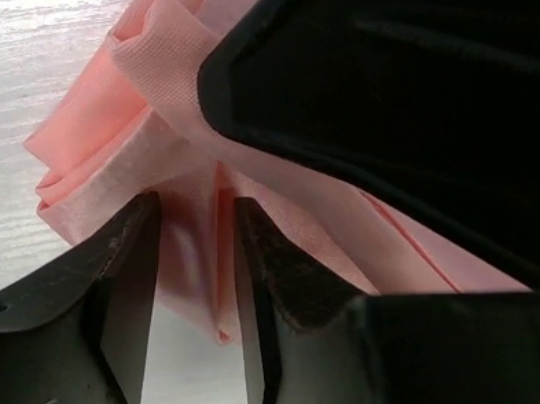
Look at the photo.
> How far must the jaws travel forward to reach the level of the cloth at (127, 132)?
0.7 cm
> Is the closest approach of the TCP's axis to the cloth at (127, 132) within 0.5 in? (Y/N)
N
